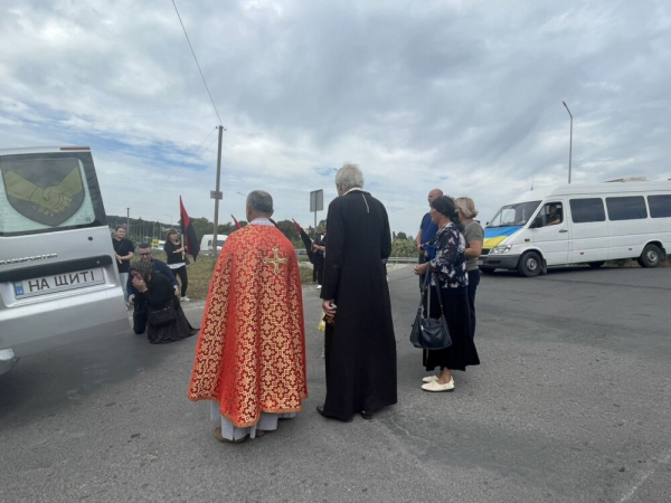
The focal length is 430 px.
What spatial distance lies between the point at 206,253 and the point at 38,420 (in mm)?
34957

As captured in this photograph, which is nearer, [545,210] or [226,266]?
[226,266]

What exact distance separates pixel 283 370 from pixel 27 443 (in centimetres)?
196

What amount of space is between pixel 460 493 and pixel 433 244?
212cm

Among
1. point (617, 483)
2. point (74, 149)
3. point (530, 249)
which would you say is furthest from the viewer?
point (530, 249)

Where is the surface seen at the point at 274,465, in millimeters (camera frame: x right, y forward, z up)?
(-384, 2684, -1350)

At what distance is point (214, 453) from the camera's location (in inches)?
112

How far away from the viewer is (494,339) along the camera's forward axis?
5.64 metres

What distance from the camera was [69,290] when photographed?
3.67 meters

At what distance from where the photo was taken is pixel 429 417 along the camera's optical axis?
3.35m

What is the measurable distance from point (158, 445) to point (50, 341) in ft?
4.53

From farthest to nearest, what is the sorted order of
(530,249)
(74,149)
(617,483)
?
(530,249)
(74,149)
(617,483)

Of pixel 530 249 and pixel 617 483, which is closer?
pixel 617 483

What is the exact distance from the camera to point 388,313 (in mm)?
3420

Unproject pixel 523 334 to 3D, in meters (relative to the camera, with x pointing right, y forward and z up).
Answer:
(2.58, 5.82, -1.14)

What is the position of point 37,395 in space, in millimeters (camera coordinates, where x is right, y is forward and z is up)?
(-2863, 4090, -1380)

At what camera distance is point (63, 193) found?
12.1 ft

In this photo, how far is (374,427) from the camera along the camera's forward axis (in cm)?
318

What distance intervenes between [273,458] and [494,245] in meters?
10.4

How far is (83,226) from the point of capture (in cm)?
374

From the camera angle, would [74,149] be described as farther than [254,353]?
Yes

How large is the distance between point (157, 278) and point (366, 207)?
150 inches

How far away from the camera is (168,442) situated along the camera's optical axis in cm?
303
